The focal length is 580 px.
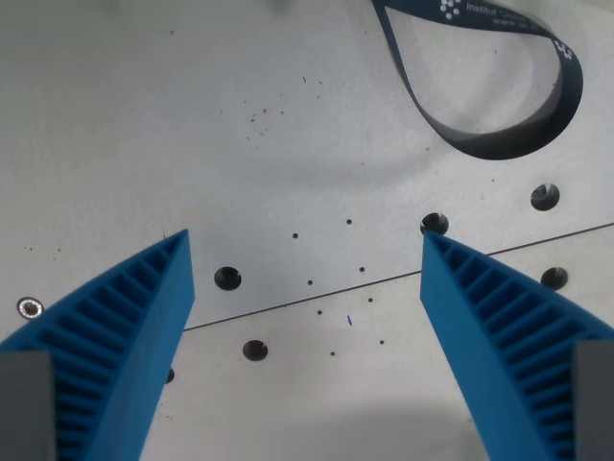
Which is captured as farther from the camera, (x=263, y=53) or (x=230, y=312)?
(x=230, y=312)

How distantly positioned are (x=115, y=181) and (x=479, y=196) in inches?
8.87

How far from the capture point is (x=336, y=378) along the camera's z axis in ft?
1.393

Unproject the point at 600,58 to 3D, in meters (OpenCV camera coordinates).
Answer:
(0.163, -0.101, 0.329)

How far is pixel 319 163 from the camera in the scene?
0.354 m

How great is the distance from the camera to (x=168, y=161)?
35.1 cm

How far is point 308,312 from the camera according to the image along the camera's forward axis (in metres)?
0.400

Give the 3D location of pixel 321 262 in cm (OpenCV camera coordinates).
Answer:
(0.8, 1.7, 38.3)

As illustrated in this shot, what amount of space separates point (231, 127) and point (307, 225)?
78 mm

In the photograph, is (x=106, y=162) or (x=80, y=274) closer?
(x=106, y=162)

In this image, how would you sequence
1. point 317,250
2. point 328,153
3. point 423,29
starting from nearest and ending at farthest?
1. point 423,29
2. point 328,153
3. point 317,250

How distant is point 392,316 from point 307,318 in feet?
0.194

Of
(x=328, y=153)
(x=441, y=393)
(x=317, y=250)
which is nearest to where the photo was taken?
(x=328, y=153)

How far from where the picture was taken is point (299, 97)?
336 mm

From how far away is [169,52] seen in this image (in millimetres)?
324

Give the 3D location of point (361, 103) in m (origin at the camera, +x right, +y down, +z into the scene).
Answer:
(0.030, -0.078, 0.338)

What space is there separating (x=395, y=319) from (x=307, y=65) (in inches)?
7.15

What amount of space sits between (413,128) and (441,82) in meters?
0.030

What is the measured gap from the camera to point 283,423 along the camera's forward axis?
0.442 meters

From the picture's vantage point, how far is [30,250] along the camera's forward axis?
1.230 feet

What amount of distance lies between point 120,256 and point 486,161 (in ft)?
0.786

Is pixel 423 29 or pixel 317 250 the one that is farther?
pixel 317 250

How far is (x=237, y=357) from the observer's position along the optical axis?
1.362 feet
